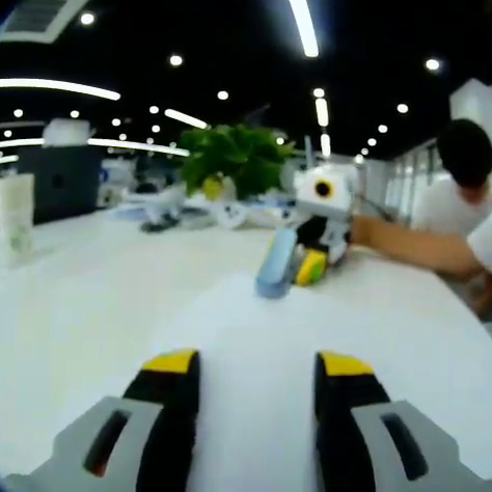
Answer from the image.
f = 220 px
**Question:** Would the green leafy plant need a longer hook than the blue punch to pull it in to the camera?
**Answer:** yes

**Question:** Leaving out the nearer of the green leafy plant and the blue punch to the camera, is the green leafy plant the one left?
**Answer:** yes

